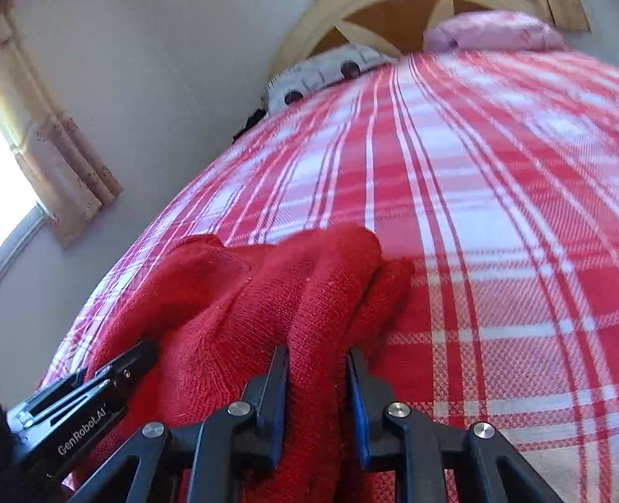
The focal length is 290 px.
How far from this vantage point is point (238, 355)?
0.378 ft

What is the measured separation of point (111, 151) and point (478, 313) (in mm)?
1545

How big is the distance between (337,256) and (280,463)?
0.090m

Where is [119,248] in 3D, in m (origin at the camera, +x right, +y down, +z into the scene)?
(-0.882, -0.037, 1.117)

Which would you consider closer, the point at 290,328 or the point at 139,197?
the point at 290,328

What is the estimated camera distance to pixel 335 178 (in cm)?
27.7

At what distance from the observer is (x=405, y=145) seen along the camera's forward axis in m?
0.275

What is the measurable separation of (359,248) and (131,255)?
0.495 meters

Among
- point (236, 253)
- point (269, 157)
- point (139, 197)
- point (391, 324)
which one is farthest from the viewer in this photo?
point (139, 197)

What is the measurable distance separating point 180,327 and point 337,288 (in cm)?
10.6

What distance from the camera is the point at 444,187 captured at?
0.193 meters

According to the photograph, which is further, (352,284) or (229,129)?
(229,129)

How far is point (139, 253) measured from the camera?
17.46 inches

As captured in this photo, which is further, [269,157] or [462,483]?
[269,157]

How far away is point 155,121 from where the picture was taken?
133.4cm

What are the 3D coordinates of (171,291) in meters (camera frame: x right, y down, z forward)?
(-0.094, 0.025, 0.176)

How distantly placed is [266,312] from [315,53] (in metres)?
1.574

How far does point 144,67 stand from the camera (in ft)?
4.094

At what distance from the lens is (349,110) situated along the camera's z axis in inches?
20.16

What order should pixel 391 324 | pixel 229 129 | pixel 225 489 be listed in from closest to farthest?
pixel 225 489
pixel 391 324
pixel 229 129

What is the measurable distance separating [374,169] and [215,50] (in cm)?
172.9

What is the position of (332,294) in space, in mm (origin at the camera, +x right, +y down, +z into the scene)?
(9, 17, 114)

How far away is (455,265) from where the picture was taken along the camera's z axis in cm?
14.0
